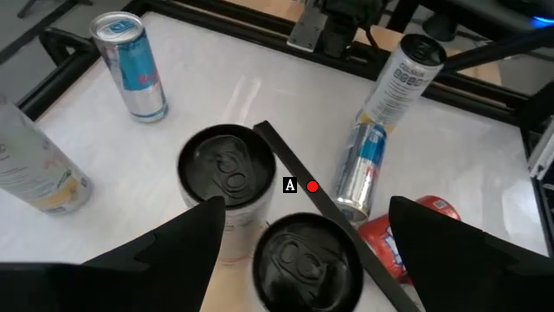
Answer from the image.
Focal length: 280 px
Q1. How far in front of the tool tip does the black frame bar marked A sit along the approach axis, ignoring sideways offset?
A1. 6.7 centimetres.

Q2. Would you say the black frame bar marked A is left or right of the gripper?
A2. Right.

